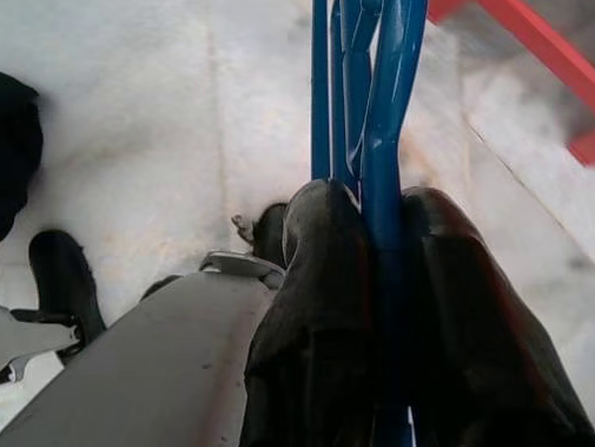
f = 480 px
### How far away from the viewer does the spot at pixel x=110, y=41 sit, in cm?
Maybe 61.0 centimeters.

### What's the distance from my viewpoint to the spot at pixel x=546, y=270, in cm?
60.3 centimeters, roughly.

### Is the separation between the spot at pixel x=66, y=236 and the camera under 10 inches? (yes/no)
no

